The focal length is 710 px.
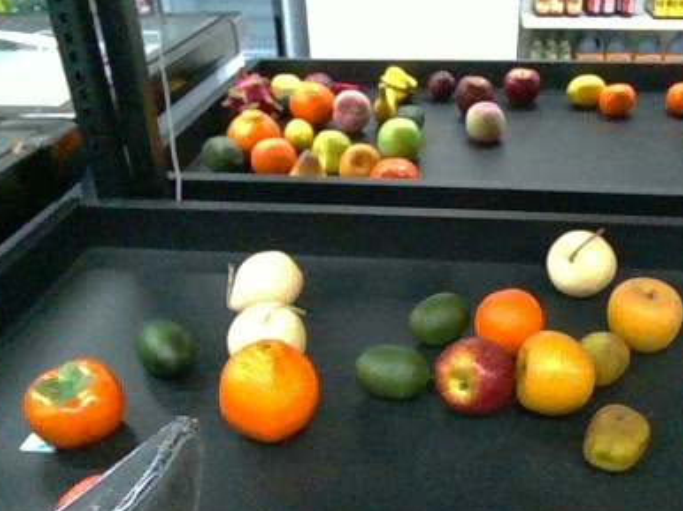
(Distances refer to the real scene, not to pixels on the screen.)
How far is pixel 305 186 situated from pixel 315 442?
1.759ft

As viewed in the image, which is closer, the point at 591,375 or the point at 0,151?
the point at 591,375

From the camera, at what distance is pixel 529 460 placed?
0.656 meters

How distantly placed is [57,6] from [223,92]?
69.9 cm

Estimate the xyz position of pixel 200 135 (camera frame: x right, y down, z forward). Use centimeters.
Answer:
(-28.7, -24.8, 151.8)

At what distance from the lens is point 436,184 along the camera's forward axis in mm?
1121

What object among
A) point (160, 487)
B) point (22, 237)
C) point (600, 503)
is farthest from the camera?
point (22, 237)

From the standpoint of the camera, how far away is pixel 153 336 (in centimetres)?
79.1

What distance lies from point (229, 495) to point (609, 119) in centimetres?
133.0

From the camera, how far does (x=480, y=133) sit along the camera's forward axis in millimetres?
1500

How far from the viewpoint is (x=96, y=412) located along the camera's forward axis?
0.698m

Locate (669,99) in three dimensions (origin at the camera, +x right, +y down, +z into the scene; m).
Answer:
(0.786, -0.376, 1.623)

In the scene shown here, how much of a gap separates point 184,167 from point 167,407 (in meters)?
0.728

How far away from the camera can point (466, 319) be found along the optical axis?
843 mm

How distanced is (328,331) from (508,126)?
924 millimetres

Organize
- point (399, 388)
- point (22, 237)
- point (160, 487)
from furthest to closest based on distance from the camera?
point (22, 237)
point (399, 388)
point (160, 487)

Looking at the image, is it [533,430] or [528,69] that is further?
[528,69]

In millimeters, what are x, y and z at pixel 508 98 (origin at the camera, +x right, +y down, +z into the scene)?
(426, -400, 1772)

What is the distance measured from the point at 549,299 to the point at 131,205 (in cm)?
61.7

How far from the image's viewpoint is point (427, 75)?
1.944 meters

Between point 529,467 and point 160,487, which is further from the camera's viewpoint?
point 529,467

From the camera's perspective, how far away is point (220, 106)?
1.617 meters

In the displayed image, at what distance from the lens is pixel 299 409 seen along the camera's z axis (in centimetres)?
68.3
